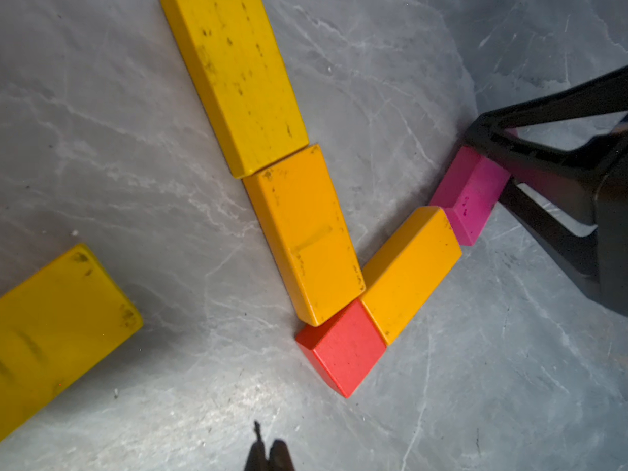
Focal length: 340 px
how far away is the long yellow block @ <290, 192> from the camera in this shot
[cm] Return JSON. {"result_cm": 12.5}
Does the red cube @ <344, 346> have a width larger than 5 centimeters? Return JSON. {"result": false}
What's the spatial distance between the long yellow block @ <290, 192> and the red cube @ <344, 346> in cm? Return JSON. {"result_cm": 6.5}
